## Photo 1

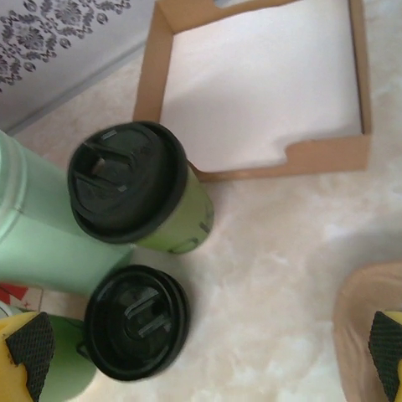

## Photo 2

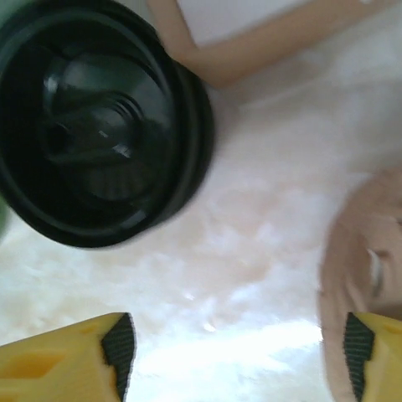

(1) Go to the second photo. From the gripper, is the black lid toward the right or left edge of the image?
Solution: left
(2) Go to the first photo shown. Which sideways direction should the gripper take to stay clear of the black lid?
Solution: right
